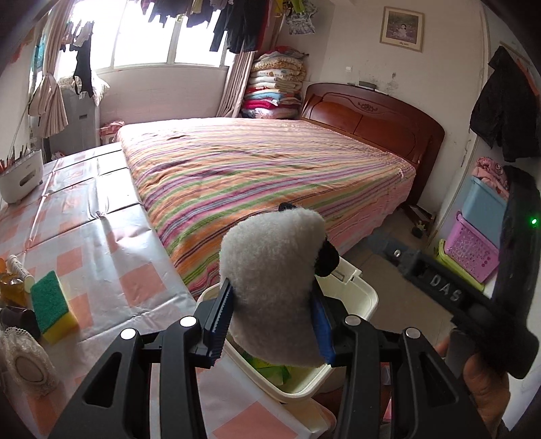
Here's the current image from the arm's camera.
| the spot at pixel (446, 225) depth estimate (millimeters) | 1015 |
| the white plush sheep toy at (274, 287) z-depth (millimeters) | 100 |
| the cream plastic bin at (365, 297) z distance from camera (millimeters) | 288 |
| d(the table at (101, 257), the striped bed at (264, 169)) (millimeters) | 481 |
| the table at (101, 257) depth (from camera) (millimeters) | 243 |
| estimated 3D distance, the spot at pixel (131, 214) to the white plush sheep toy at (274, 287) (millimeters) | 367 |
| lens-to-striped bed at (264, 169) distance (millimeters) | 594 |
